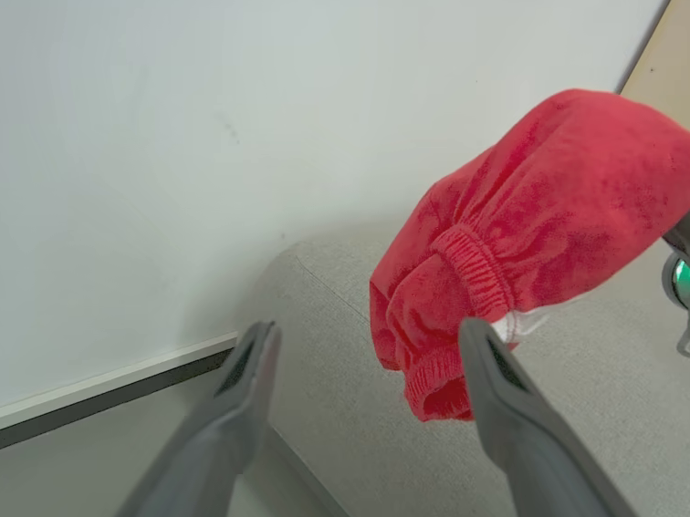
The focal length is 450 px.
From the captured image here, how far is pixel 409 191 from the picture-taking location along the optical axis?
3.076 feet

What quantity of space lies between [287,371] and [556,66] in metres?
1.018

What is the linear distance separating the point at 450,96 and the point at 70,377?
790mm

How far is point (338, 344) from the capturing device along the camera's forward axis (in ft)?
1.643

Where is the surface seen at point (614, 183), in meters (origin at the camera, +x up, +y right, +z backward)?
(0.028, 0.099, -0.161)

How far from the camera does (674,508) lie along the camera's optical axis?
376 mm

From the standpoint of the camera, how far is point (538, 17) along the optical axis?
36.66 inches

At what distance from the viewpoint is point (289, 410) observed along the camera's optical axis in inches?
21.72

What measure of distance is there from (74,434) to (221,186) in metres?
0.417

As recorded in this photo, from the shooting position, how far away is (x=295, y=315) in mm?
542

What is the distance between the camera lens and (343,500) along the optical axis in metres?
0.502

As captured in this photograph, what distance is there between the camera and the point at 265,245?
2.399ft

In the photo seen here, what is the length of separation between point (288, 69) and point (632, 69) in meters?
1.284

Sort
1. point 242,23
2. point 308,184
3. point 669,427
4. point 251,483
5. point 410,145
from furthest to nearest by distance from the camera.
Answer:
point 410,145, point 308,184, point 251,483, point 242,23, point 669,427

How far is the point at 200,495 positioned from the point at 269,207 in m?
0.650

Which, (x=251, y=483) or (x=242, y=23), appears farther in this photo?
(x=251, y=483)

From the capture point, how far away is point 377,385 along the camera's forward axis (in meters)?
0.463

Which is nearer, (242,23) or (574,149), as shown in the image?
(574,149)

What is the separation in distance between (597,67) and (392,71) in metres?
0.891

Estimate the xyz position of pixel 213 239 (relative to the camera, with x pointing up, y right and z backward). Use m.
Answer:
(0.027, -0.189, -0.652)

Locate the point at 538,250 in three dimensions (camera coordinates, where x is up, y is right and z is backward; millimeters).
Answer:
(3, 73, -167)

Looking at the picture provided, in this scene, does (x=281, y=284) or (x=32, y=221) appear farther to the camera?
(x=281, y=284)

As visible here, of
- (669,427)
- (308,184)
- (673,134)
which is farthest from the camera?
(308,184)
